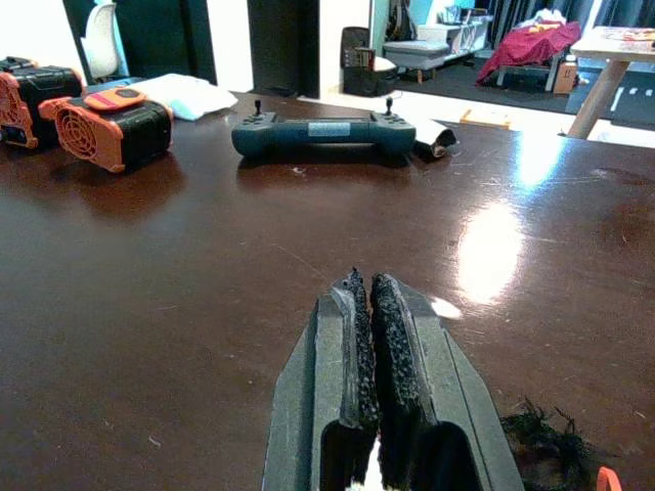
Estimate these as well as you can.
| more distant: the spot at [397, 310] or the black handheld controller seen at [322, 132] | the black handheld controller seen at [322, 132] |
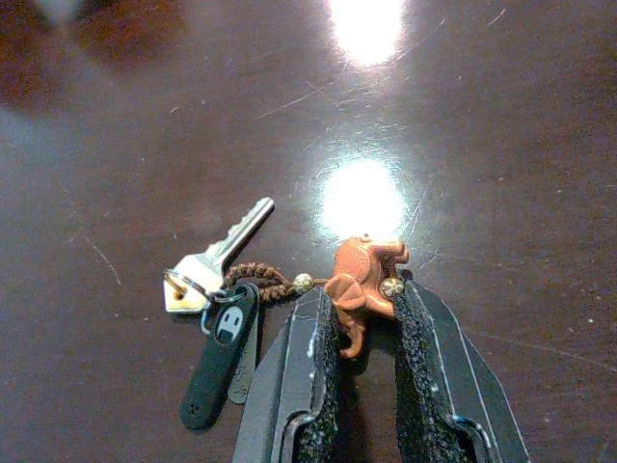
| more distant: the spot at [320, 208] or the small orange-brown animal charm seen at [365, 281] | the spot at [320, 208] |
